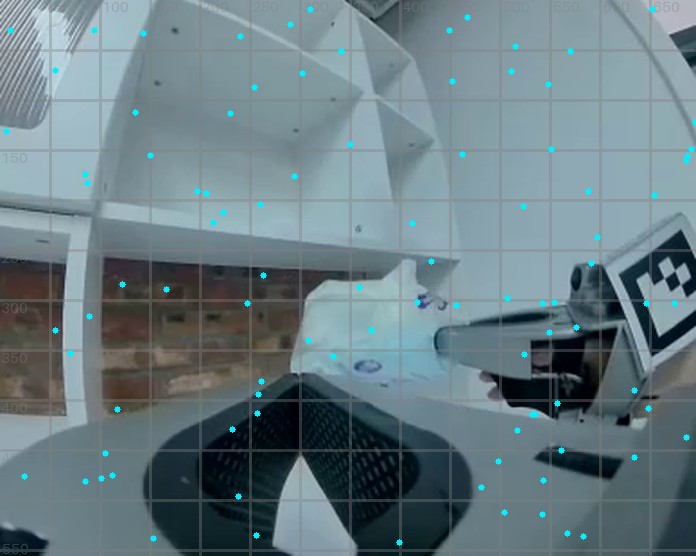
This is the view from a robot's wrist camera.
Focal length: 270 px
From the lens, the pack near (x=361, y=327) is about 8 inches away.
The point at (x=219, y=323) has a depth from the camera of 20 inches.
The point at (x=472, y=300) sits 37 inches from the camera.
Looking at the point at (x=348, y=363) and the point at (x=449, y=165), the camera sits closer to the point at (x=348, y=363).
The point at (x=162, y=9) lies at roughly 8 inches from the camera.
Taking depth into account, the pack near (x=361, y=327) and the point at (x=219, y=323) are 16 inches apart.
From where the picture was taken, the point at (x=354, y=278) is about 33 inches away.
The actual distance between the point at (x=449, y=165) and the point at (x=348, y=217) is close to 27 inches.
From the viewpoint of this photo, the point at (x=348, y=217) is 19 inches away.
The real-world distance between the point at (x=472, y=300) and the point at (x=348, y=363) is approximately 34 inches.
